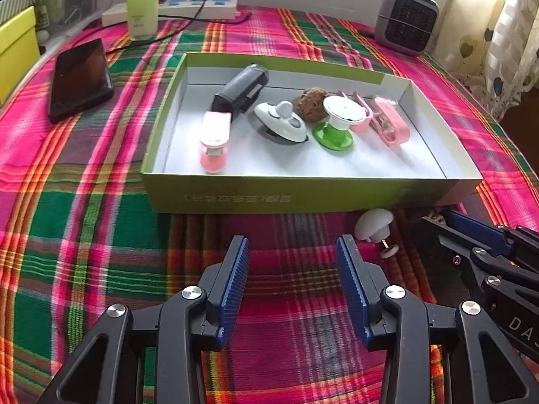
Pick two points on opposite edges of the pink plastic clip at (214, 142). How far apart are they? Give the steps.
Actual span ≈ 1.6 cm
Edge pixels: (199, 141), (226, 143)
Span in the image = √((226 - 199)² + (143 - 141)²) = 27 px
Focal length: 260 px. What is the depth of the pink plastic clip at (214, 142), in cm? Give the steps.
Distance = focal length × actual span / span in the image = 260 × 1.6 / 27 = 15.4 cm
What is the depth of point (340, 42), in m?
0.39
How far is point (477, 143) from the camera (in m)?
0.28
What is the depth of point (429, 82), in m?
0.38
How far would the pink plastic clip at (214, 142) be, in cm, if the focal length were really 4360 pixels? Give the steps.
Distance = focal length × actual span / span in the image = 4360 × 1.6 / 27 = 258.4 cm
